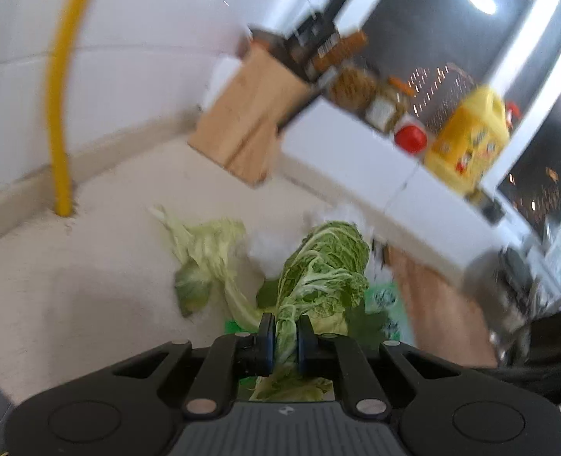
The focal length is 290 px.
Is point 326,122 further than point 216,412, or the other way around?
point 326,122

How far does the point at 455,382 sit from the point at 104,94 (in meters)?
0.413

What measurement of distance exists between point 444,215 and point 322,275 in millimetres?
535

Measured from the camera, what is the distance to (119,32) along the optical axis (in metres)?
0.241

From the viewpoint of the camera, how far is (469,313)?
0.458 metres

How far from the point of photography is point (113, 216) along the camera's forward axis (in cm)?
29.4

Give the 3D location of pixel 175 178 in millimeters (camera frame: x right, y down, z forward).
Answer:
(-159, -77, 414)

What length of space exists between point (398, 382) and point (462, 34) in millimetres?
793

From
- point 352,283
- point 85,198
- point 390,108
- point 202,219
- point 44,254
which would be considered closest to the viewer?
point 352,283

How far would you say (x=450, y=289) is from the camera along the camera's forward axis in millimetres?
495

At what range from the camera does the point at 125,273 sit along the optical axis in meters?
0.246

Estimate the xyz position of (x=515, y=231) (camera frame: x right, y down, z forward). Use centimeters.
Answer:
(68.0, -0.5, 63.1)

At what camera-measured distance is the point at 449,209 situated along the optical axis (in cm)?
54.9

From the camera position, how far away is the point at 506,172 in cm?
56.8

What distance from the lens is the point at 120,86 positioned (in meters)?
0.307

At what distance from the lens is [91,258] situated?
0.780ft

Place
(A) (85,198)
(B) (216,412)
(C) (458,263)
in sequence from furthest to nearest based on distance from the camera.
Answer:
(C) (458,263)
(A) (85,198)
(B) (216,412)

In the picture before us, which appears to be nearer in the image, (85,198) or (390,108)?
(85,198)

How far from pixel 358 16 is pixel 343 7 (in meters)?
0.044

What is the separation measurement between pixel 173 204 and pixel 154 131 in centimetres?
16.8

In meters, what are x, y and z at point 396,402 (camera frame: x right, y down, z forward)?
(0.034, 0.050, 0.068)

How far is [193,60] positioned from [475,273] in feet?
2.517

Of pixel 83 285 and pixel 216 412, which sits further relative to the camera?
pixel 83 285
